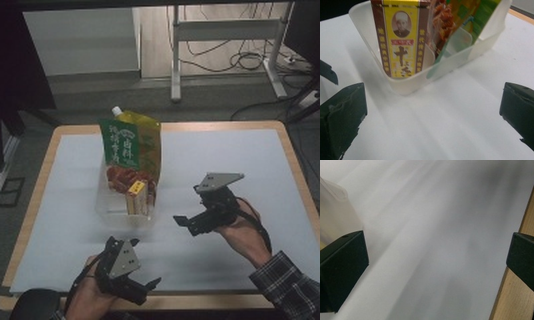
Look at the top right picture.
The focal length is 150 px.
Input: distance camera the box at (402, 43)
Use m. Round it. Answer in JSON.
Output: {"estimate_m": 0.18}
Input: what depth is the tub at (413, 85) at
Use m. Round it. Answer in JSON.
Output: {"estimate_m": 0.21}
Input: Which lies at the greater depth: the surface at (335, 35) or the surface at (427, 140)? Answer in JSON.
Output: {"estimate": "surface at (335, 35)"}
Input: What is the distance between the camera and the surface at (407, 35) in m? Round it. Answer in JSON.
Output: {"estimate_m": 0.17}
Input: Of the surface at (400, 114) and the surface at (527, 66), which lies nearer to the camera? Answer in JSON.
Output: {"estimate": "surface at (400, 114)"}
